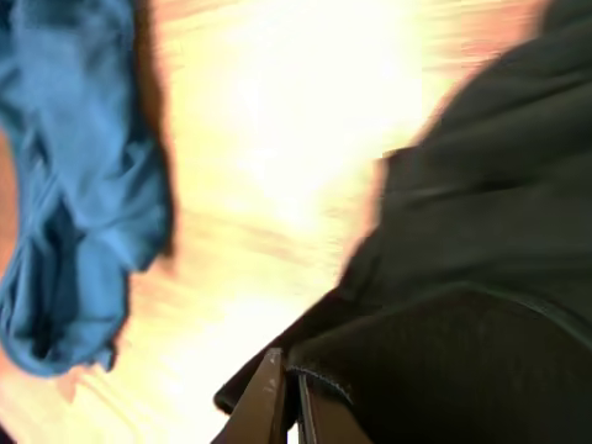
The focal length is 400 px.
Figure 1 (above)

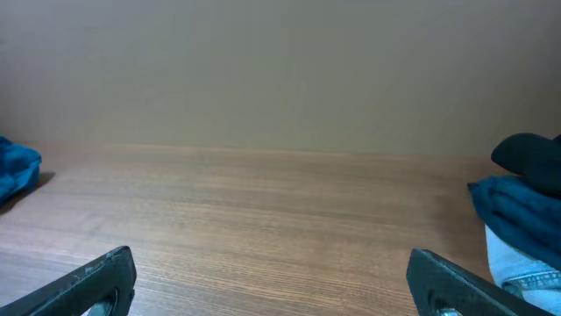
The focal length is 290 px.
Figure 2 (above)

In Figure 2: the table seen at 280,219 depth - 0.418 meters.
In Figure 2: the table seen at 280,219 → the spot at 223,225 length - 0.084 meters.
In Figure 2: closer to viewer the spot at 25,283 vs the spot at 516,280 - The spot at 516,280.
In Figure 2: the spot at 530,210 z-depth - 0.283 meters.
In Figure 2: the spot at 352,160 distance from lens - 0.580 meters.
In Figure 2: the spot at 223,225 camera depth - 0.415 meters.
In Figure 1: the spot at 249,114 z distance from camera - 0.263 meters.
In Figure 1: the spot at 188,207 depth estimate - 0.305 meters.
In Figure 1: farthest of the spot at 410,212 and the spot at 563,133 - The spot at 410,212.
